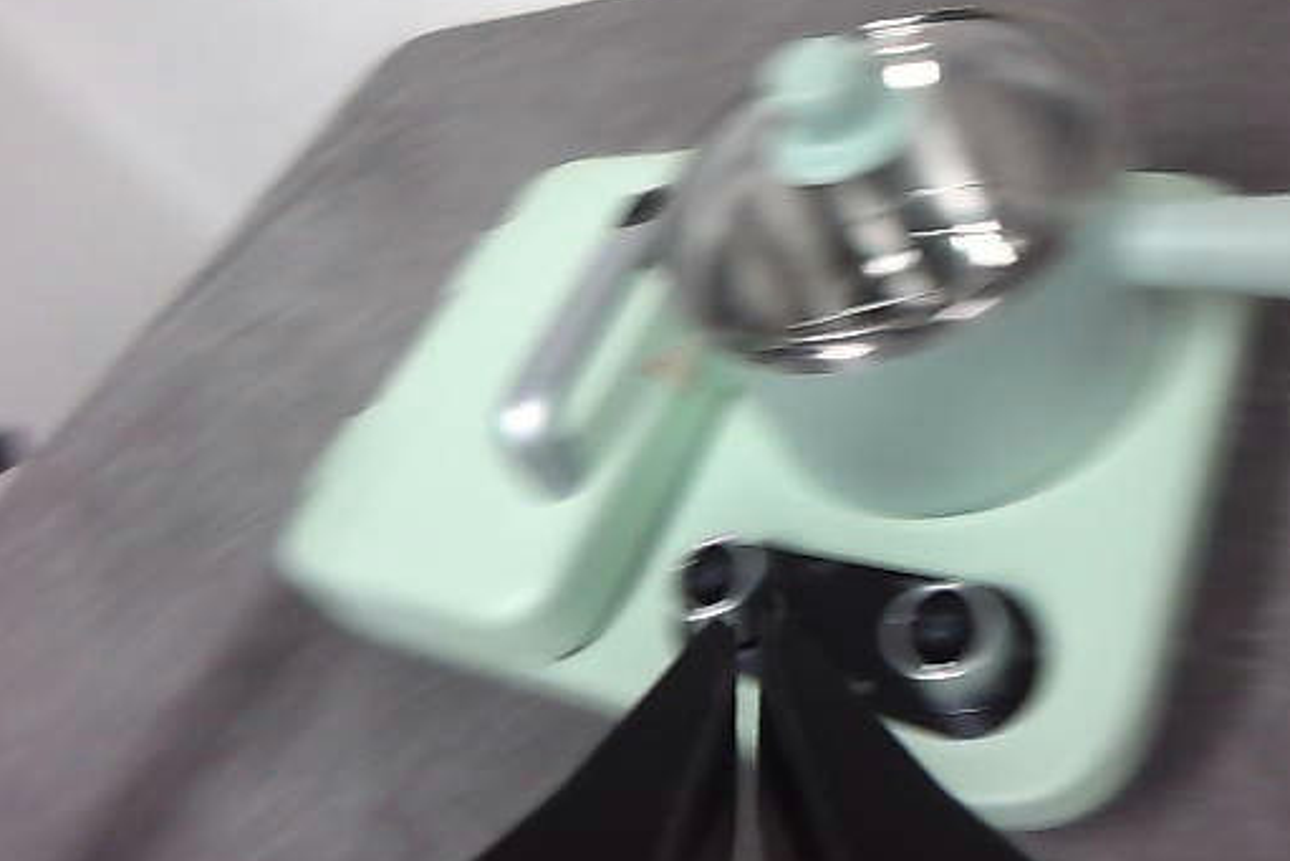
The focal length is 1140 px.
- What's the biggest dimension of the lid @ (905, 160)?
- I'd put the lid @ (905, 160) at 14.6 centimeters.
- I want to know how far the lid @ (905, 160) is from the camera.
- The camera is 35.3 centimeters from the lid @ (905, 160).
